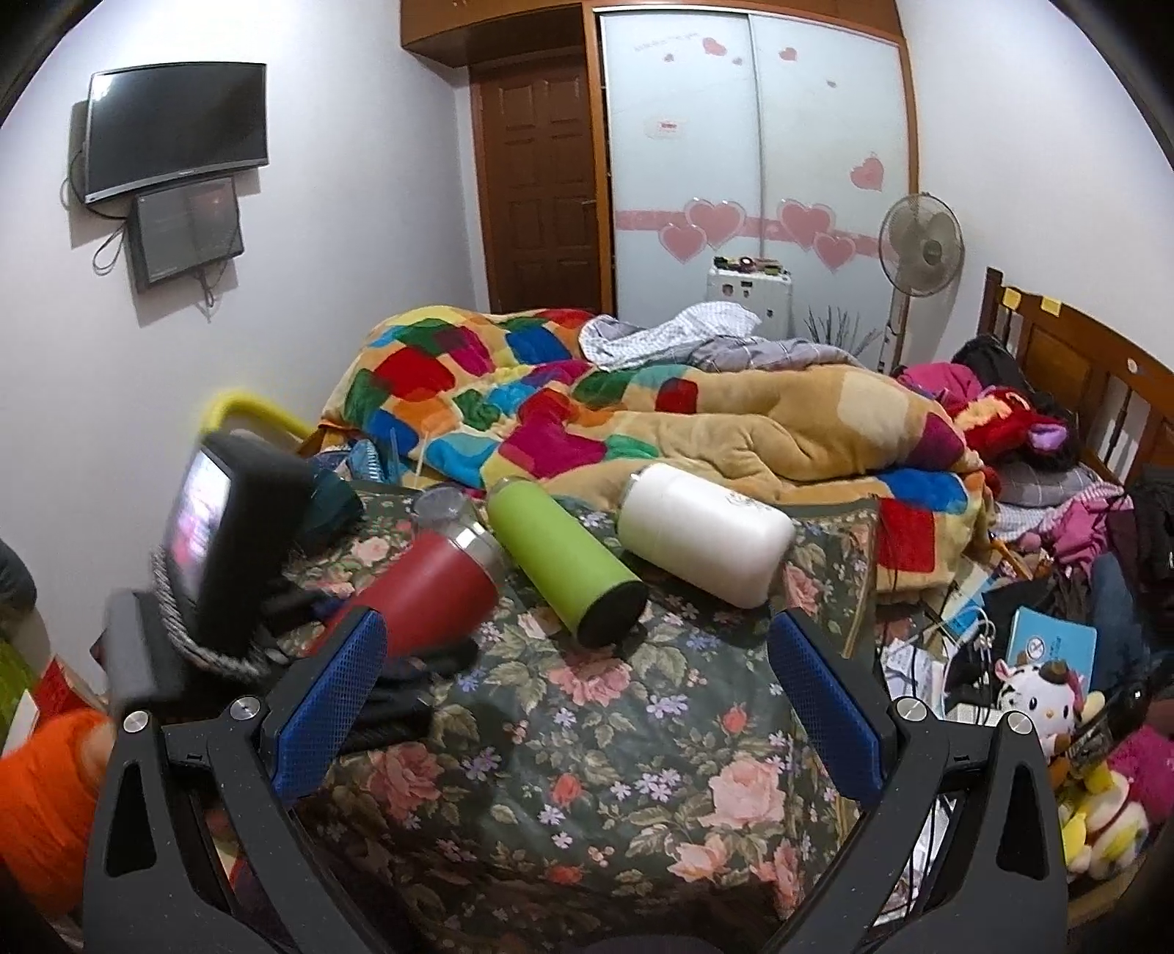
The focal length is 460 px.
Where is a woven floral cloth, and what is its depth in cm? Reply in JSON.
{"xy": [642, 787], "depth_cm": 24.6}
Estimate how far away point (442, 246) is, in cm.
237.6
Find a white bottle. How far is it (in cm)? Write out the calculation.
Position in the image: (703, 531)
Edges: (680, 577), (721, 486)
Apparent size = sqrt((721 - 680)^2 + (577 - 486)^2) = 100 px
Real size: about 7.9 cm
Depth = focal length * real size / apparent size = 460 * 7.9 / 100 = 36.3 cm
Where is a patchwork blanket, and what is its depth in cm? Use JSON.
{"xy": [491, 395], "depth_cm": 95.9}
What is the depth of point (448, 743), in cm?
28.1
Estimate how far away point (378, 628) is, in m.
0.108
